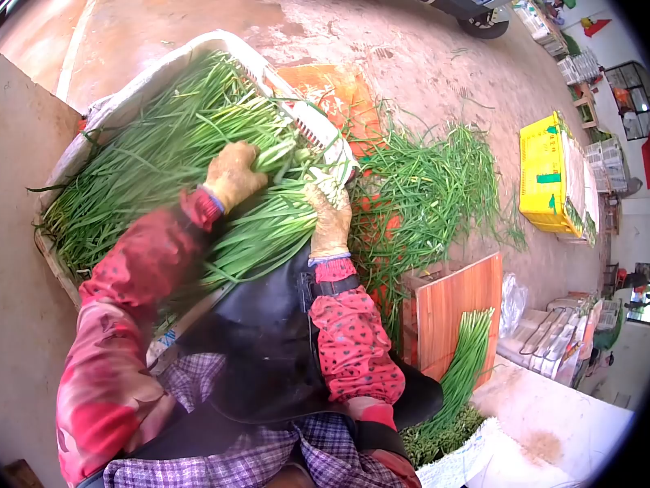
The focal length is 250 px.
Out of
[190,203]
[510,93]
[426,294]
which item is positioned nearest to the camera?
[190,203]

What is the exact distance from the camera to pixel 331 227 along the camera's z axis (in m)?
0.356

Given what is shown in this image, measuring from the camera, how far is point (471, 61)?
108.1 centimetres

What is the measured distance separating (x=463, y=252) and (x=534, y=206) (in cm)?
64.3

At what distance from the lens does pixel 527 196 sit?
1.115 m

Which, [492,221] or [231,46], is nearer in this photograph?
[231,46]

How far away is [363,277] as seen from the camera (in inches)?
34.08

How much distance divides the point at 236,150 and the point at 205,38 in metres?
0.327

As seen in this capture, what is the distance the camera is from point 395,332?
0.934m

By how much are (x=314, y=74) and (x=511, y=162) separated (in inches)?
49.67

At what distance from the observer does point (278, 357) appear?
1.346 ft

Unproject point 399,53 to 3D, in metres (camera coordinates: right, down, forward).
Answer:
(0.391, -0.907, 0.909)

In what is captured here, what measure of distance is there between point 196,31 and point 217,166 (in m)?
0.906

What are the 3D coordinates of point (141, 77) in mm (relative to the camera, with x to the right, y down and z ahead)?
(-377, -347, 324)

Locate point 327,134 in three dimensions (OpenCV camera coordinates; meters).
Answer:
(0.009, -0.210, 0.451)

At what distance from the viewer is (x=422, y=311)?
2.007ft

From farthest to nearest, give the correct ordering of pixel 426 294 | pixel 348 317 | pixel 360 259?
1. pixel 360 259
2. pixel 426 294
3. pixel 348 317

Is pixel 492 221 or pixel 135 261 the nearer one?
pixel 135 261

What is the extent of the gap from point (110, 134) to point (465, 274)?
0.993 meters

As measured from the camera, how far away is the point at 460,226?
1011mm

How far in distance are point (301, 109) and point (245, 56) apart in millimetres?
189

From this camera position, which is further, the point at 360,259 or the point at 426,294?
the point at 360,259

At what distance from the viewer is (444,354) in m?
0.670
